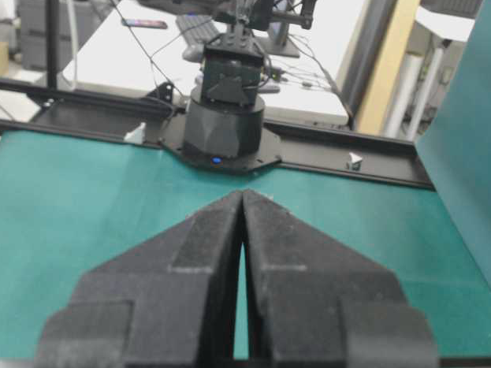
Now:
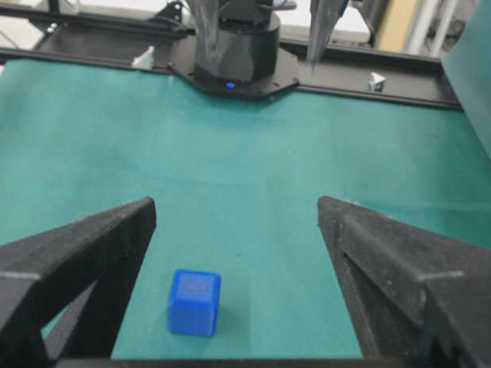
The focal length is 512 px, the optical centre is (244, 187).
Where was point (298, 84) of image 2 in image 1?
[280, 161]
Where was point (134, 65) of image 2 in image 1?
[126, 139]
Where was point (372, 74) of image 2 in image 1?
[350, 154]
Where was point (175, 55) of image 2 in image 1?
[165, 131]
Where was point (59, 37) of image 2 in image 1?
[55, 111]
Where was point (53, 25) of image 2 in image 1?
[51, 100]
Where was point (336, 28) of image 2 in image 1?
[317, 111]
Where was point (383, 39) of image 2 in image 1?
[361, 122]
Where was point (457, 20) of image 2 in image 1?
[431, 106]
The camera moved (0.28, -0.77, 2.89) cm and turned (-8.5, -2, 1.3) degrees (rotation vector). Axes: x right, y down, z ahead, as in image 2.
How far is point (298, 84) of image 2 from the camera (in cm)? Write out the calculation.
Match in image 1: (280, 161)
Lens distortion: small
With the camera's turn undone = (280, 161) rotated by (8.5, 2, -1.3) degrees = (297, 82)
Shift in y = 82 − 84 = -2 px, too small to triangulate
Depth by eye ≈ 75.9 cm
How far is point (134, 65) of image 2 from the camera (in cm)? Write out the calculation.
Match in image 1: (126, 139)
Lens distortion: small
With the camera's turn undone = (126, 139) rotated by (8.5, 2, -1.3) degrees = (140, 64)
Shift in x = 140 − 134 = 6 px, too small to triangulate
Depth by eye ≈ 74.5 cm
